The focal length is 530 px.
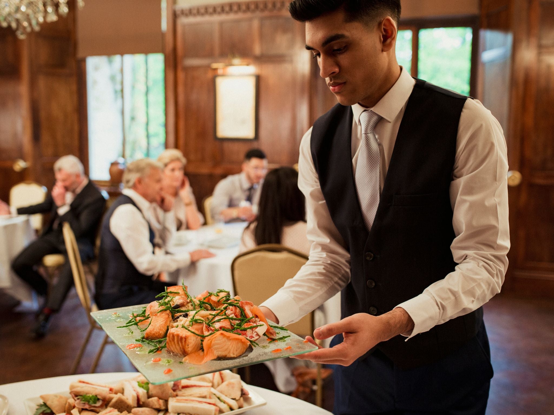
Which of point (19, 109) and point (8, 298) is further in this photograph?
point (19, 109)

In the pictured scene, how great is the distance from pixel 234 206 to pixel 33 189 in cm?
237

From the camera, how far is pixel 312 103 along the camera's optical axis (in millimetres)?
6418

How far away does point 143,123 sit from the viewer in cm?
727

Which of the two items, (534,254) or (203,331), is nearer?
(203,331)

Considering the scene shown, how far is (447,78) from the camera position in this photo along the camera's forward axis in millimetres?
5871

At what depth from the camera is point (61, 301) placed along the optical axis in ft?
14.1

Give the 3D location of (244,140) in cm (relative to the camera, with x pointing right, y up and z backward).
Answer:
(-42, 85, -669)

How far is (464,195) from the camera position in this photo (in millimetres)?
1171

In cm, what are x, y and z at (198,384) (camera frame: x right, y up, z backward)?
(-20, -45, -133)

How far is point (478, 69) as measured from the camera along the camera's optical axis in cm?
561

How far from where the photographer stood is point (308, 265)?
145 centimetres

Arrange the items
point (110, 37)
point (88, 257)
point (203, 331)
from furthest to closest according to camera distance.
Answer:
point (110, 37)
point (88, 257)
point (203, 331)

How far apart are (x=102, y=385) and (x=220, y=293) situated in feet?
1.35

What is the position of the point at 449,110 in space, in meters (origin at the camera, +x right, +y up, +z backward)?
(0.41, 0.23, -1.24)

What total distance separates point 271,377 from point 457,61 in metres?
4.20

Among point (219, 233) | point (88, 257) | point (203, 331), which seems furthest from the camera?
point (88, 257)

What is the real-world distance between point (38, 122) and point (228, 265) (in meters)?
5.50

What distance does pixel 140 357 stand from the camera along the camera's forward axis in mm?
961

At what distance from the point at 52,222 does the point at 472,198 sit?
4.51 m

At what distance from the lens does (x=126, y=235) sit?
9.96 ft

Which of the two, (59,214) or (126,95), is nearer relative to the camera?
(59,214)

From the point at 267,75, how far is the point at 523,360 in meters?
4.33
